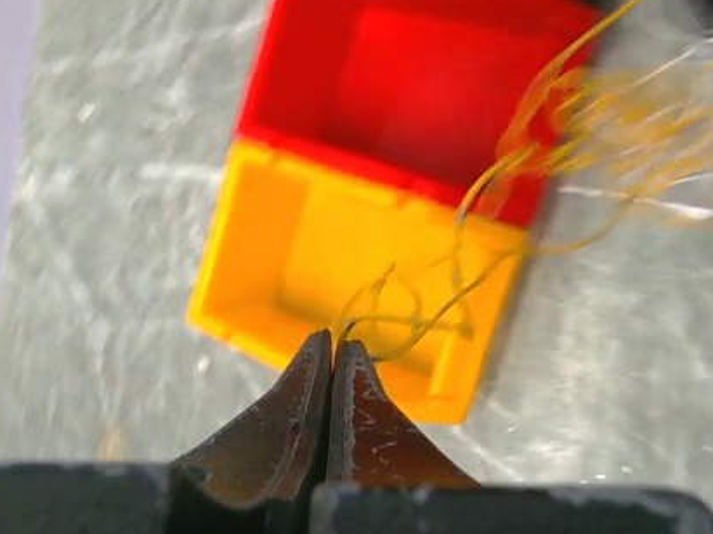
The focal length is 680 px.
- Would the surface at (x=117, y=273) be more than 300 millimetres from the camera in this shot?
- Yes
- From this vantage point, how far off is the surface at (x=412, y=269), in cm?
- 44.2 centimetres
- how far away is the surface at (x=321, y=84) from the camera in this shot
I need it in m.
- 0.457 metres
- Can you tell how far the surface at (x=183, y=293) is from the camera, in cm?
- 54.4 centimetres
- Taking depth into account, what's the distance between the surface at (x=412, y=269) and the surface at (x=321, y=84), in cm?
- 13.9 centimetres
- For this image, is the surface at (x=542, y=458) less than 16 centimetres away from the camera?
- No
